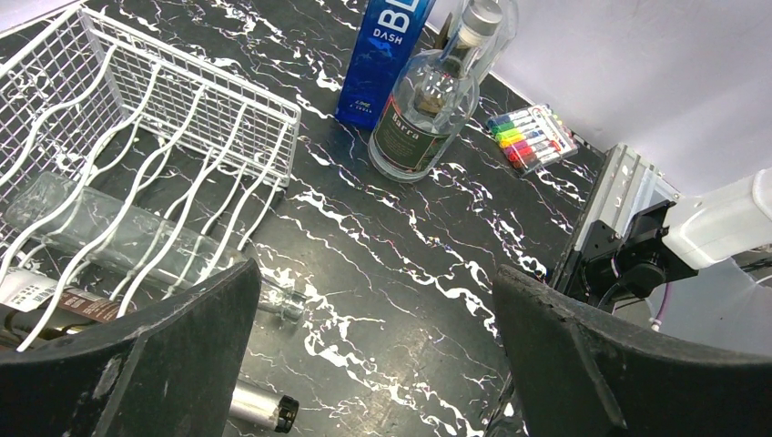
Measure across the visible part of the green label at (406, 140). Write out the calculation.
Physical span ≈ 7.4 cm
Opposite edges: (381, 123), (433, 158)
Apparent span = sqrt((433 - 381)^2 + (158 - 123)^2) = 63 px
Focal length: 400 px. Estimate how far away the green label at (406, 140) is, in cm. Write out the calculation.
Distance from the camera = focal length * physical span / apparent span = 400 * 7.4 / 63 = 47.0 cm
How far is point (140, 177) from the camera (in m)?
0.37
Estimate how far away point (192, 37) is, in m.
0.52
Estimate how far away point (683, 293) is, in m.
0.60
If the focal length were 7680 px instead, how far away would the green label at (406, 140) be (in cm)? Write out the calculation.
Distance from the camera = focal length * physical span / apparent span = 7680 * 7.4 / 63 = 902.1 cm
